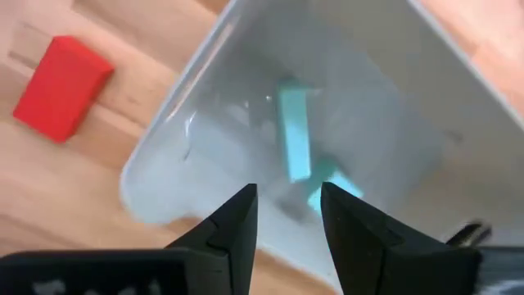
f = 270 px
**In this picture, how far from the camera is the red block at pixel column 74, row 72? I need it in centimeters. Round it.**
15 centimeters.

